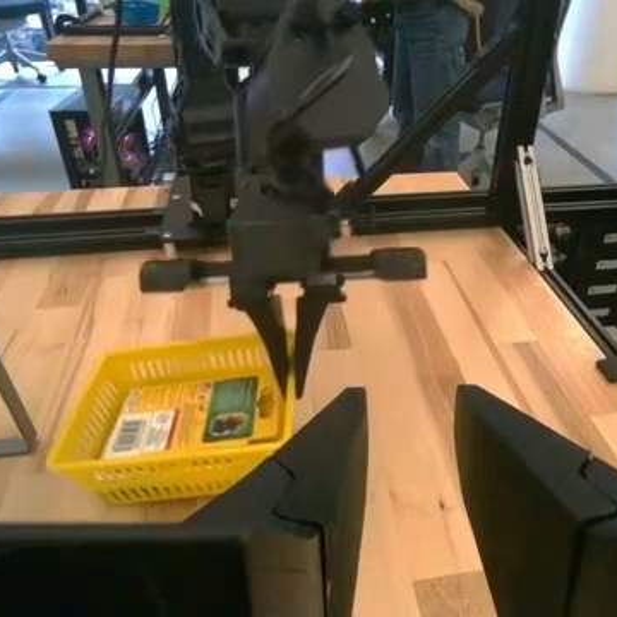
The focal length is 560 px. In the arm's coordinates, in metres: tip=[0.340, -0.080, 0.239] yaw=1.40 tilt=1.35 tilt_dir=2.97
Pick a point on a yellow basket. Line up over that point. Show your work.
Yellow basket: at (180, 473)
Going straight down, the gripper lands: below the image
Offset right in the image ≈ -0.128 m
Offset up in the image ≈ 0.163 m
Image right, in the arm's axes = (cos(yaw), sin(yaw)) = (cos(1.40), sin(1.40)) = (0.170, 0.985)
Image up, in the arm's axes = (-sin(yaw), cos(yaw)) = (-0.985, 0.170)
Move = offset right * image right + offset up * image up = -0.128 * (0.170, 0.985) + 0.163 * (-0.985, 0.170) = (-0.182, -0.098) m
New position = tip + move = (0.340, -0.080) + (-0.182, -0.098) = (0.158, -0.178) m
Length of the move = sqrt((-0.182)^2 + (-0.098)^2) = 0.207 m
Lined up before moving (within 0.02 m)? 0.207 >= 0.02, so no
